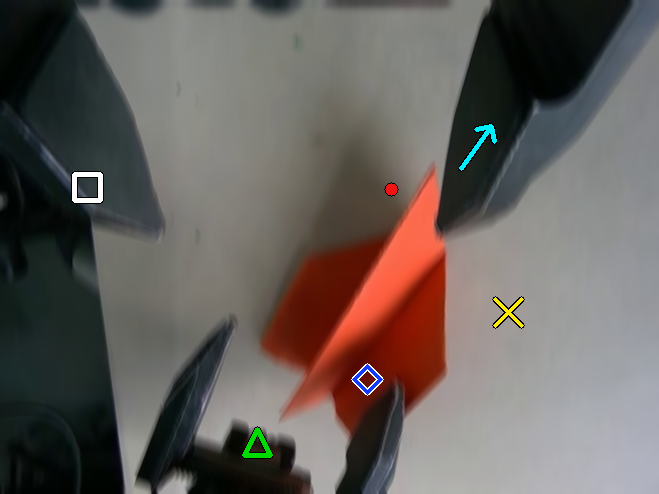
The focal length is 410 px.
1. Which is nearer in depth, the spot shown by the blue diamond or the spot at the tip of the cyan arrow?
The spot at the tip of the cyan arrow
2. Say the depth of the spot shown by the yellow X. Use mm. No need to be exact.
185 mm
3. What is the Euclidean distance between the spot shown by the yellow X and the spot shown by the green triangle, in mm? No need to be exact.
129 mm
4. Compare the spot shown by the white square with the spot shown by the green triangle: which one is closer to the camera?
The spot shown by the white square
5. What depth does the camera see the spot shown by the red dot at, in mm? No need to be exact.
169 mm
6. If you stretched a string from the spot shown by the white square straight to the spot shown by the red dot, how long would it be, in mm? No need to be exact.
120 mm
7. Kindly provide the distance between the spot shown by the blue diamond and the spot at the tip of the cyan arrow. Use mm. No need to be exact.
152 mm
